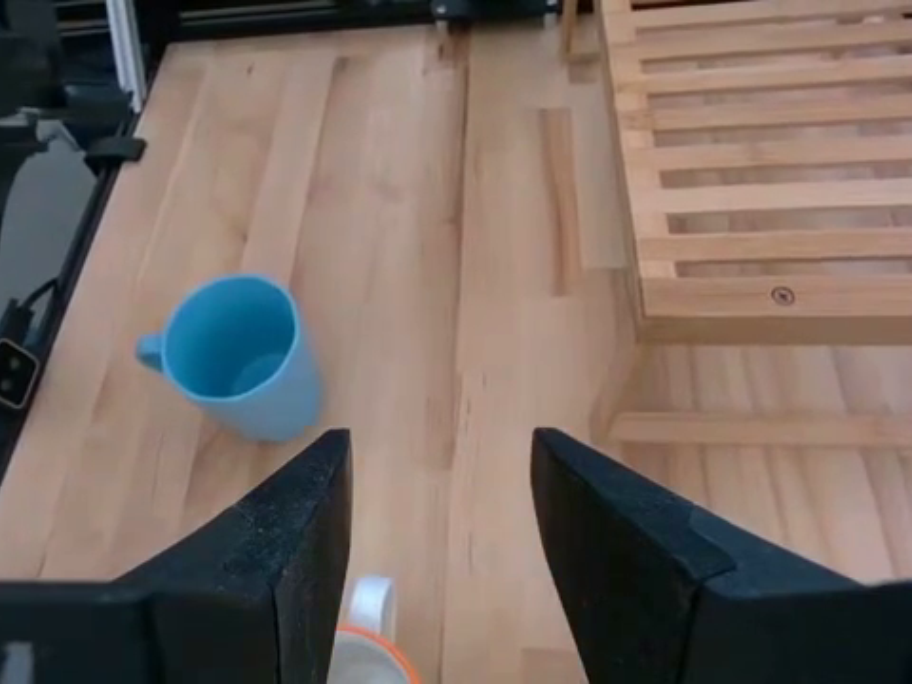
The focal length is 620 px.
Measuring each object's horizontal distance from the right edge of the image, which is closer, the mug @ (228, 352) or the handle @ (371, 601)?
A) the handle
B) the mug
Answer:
A
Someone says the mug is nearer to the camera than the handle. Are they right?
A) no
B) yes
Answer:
A
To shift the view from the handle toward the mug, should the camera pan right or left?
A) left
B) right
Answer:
A
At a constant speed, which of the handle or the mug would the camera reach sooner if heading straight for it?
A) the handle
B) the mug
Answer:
A
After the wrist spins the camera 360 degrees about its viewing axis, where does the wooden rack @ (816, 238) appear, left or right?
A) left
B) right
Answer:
B
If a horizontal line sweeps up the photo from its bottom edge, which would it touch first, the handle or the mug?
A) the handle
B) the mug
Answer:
A
